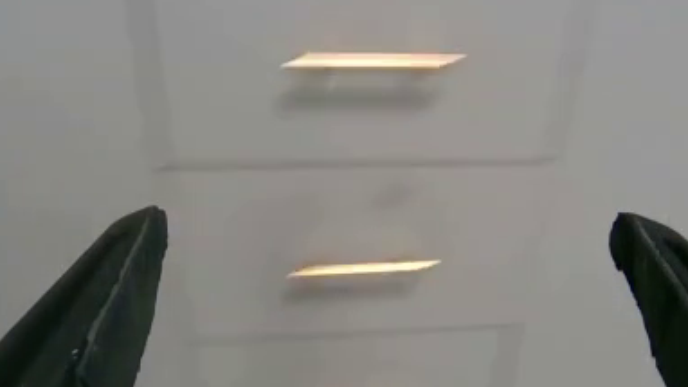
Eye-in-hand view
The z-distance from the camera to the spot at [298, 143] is 59 cm.
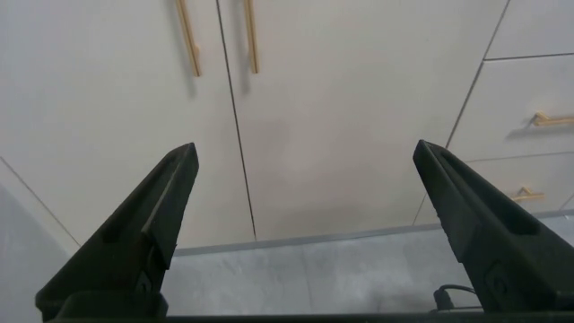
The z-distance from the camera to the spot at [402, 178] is 61 cm.
